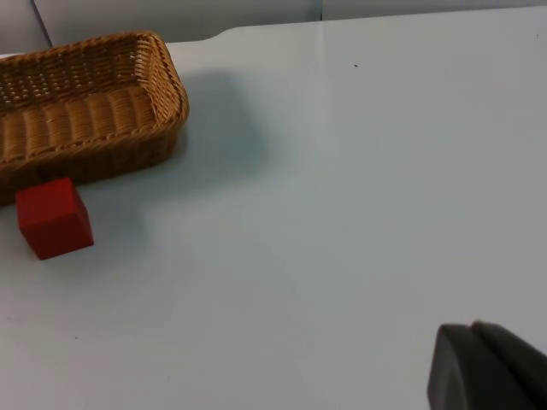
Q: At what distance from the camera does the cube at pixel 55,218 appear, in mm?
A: 458 millimeters.
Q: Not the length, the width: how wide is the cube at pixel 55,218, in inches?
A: 2.4 inches.
